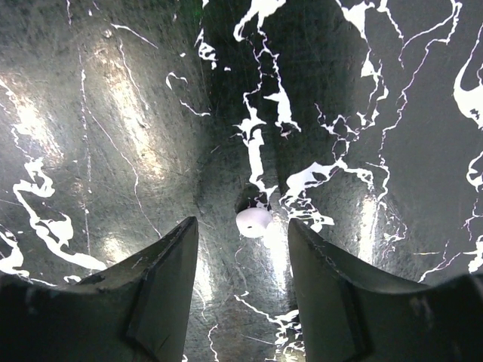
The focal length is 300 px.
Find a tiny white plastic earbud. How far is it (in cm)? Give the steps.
Position in the image: (253, 220)
Edge pixels: (236, 222), (270, 222)
Span in the image = 270 − 236 = 34 px
Physical span ≈ 1.7 cm
Distance from the camera = focal length × physical span ÷ span in the image = 300 × 1.7 ÷ 34 = 15.0 cm
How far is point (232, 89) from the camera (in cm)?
12.1
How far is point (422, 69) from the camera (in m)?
0.117
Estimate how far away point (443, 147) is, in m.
0.138
